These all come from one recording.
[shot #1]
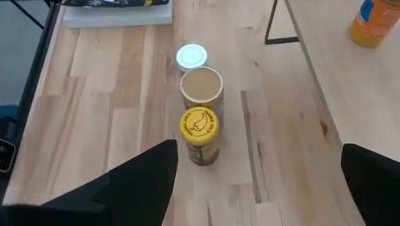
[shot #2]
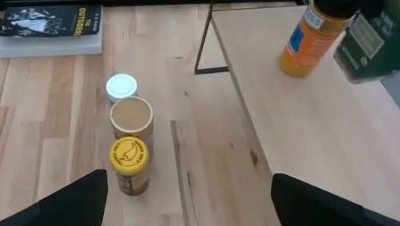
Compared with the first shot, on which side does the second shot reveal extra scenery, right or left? right
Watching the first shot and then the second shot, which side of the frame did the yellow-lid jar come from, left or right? right
